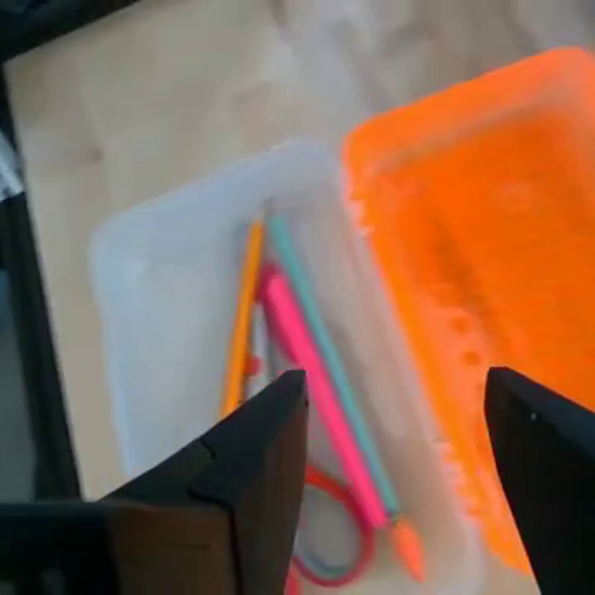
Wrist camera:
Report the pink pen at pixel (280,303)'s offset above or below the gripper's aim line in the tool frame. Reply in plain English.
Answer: For the arm to point straight at the pink pen at pixel (280,303), its up/down shift in the end effector's frame is 4.2 cm down.
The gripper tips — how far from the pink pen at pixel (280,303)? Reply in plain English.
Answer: Straight-line range from the fingertips to the pink pen: 17.2 cm.
